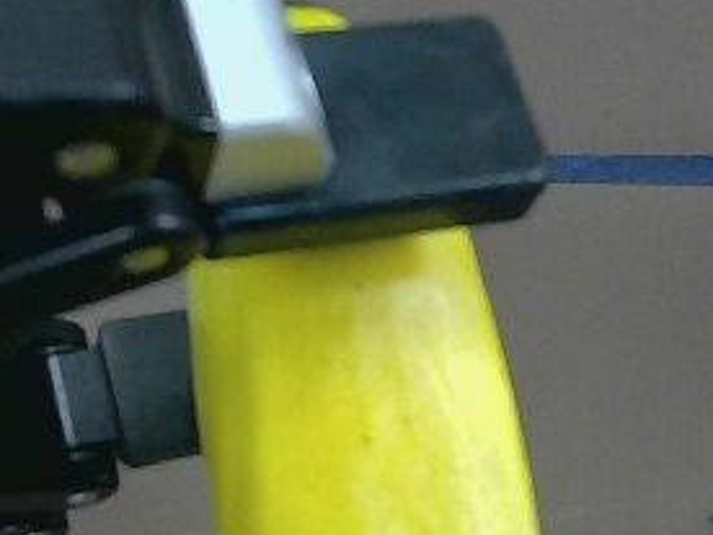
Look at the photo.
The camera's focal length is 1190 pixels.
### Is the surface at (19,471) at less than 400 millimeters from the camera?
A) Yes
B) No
A

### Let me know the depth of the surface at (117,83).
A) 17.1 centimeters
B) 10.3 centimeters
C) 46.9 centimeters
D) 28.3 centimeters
B

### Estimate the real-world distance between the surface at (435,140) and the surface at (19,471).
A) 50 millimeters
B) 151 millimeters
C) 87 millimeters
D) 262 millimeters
C

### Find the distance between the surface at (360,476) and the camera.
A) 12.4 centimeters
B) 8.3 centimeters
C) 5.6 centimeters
A

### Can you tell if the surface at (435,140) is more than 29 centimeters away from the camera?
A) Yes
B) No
B

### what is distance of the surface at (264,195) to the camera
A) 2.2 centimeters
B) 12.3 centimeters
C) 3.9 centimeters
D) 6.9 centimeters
B

